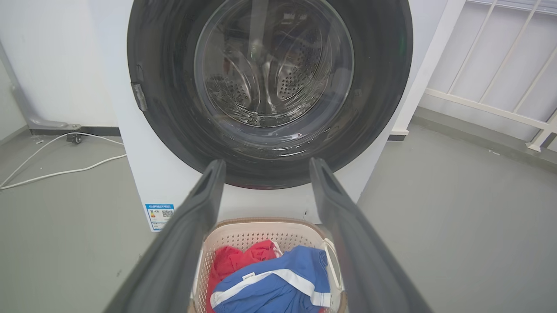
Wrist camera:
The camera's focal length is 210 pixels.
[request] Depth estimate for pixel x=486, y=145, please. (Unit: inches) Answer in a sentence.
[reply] Measured from the camera, pixel x=486, y=145 is 55 in away.
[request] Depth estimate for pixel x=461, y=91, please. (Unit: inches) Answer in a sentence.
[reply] Measured from the camera, pixel x=461, y=91 is 61 in away.
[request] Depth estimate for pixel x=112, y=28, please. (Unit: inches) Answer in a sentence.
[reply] Measured from the camera, pixel x=112, y=28 is 13 in away.
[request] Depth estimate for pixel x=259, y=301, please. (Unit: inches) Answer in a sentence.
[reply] Measured from the camera, pixel x=259, y=301 is 17 in away.
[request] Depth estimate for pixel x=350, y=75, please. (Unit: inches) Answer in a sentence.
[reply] Measured from the camera, pixel x=350, y=75 is 16 in away.
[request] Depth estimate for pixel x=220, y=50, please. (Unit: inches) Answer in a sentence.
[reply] Measured from the camera, pixel x=220, y=50 is 16 in away.
